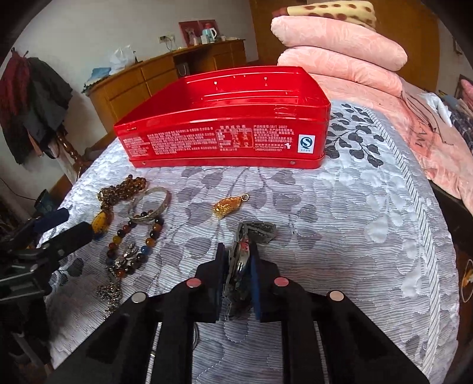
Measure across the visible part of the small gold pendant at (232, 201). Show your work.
Actual span ≈ 3.4 cm
Opposite edges: (214, 213), (246, 193)
Span in pixels = √((246 - 214)² + (213 - 193)²) = 38 px
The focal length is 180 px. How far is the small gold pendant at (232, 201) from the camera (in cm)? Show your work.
Distance from the camera = focal length · actual span / span in pixels = 180 · 3.4 / 38 = 16.1 cm
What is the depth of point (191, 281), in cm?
7.3
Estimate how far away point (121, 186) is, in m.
0.184
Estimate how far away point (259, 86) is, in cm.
30.3
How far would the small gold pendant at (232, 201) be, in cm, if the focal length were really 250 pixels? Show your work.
Distance from the camera = focal length · actual span / span in pixels = 250 · 3.4 / 38 = 22.4 cm
